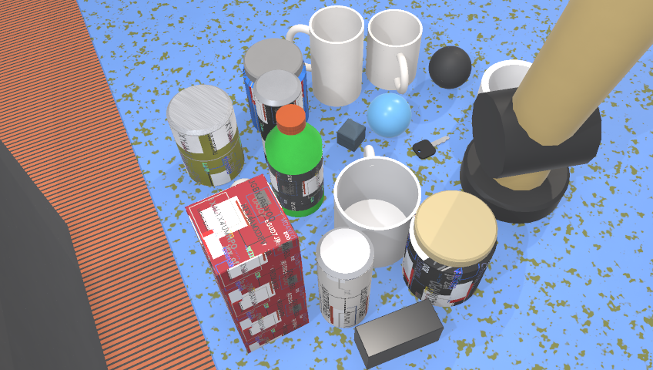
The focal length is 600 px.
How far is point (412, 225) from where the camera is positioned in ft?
1.961

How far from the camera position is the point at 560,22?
1.603ft

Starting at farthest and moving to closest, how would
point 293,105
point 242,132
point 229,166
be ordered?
point 242,132 > point 229,166 > point 293,105

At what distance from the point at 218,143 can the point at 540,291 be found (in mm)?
393

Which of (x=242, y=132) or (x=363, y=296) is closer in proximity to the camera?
(x=363, y=296)

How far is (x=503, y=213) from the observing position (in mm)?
686

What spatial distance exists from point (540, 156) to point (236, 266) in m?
0.338

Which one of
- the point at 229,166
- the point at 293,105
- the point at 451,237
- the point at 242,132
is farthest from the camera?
the point at 242,132

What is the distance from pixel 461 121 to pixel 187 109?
35.5cm

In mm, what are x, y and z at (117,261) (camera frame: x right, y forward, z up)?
(-502, 1434, -184)

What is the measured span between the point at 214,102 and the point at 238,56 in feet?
0.694

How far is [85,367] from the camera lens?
1130mm

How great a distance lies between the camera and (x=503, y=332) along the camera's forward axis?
2.075 feet

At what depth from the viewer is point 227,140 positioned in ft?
2.231

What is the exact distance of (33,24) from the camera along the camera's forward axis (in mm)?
1891

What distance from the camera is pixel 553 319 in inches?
25.17

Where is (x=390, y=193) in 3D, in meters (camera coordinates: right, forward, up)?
(0.075, 0.700, -0.010)

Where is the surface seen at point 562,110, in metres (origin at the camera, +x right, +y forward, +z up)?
(0.215, 0.543, 0.068)

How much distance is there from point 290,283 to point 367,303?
11.2cm

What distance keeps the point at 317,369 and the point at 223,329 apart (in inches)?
4.32

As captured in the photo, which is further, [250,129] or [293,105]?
[250,129]

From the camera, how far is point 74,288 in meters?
1.292
